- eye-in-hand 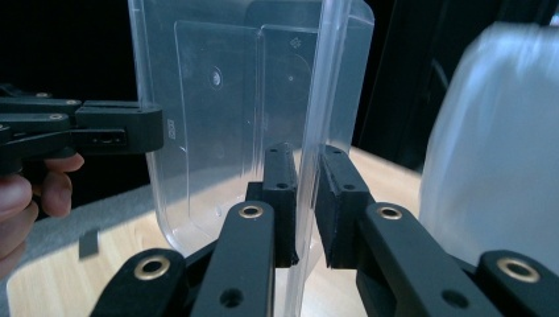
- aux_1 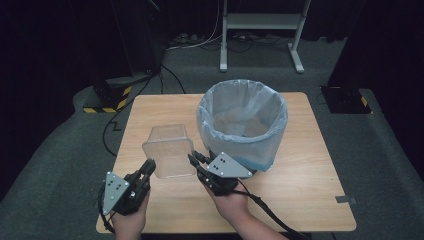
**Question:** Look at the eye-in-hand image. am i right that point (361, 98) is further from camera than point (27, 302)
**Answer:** yes

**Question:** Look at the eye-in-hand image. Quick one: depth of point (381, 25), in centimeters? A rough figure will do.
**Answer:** That's 131 centimetres.

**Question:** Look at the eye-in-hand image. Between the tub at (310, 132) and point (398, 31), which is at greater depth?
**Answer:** Farther: point (398, 31)

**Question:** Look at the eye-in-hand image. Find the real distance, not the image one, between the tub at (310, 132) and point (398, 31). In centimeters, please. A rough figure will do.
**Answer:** About 148 centimetres.

